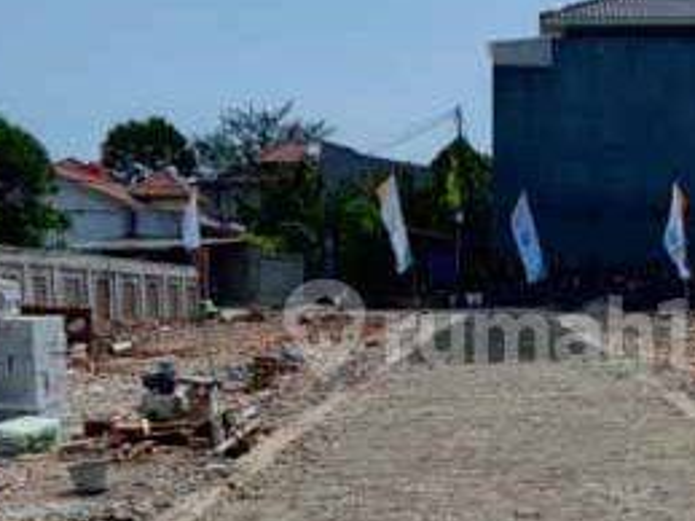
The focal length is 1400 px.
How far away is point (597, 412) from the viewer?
14.3 meters

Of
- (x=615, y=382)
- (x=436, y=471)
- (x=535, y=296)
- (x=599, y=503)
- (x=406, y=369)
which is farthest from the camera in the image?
(x=535, y=296)

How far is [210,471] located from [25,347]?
3.28m

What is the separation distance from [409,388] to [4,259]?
14.3 meters

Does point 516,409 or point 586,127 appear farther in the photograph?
point 586,127

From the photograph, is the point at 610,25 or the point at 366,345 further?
the point at 610,25

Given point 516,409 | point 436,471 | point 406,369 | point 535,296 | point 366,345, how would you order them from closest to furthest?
point 436,471, point 516,409, point 406,369, point 366,345, point 535,296

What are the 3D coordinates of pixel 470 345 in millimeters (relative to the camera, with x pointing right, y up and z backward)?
(2371, -1620, -26802)

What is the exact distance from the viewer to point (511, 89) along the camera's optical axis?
4859 cm

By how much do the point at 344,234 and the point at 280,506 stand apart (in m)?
42.3

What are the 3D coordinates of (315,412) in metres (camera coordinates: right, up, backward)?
(-0.34, -1.63, -15.14)

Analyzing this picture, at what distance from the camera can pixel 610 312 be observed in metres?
39.8

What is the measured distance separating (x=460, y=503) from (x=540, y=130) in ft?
132

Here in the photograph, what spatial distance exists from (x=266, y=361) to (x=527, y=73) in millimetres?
29752

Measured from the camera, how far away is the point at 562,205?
1899 inches

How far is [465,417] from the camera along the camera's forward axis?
14142mm

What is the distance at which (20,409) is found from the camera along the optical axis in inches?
524

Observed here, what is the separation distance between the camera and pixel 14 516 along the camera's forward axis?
30.3 ft

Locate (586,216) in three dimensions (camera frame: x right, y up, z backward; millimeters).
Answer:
(8297, 1565, -48237)

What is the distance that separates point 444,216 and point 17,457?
39.8 m

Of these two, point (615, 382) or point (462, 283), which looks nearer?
point (615, 382)

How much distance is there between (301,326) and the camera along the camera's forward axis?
33.0 meters

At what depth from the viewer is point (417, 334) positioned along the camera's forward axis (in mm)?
30411
